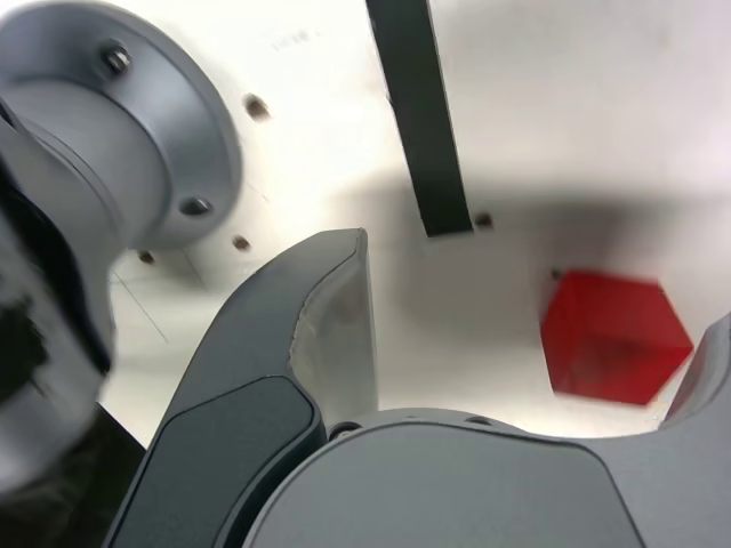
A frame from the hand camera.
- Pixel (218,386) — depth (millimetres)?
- 75 mm or so.
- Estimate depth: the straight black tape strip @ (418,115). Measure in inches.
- It's 6.5 in away.
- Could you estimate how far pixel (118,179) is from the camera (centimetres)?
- Estimated at 15.6 cm.
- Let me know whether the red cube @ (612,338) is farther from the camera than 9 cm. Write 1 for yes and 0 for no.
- 1
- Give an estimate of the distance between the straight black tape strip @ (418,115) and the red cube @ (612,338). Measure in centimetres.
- ~11.2 cm
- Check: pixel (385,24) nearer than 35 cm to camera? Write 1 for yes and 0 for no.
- 1
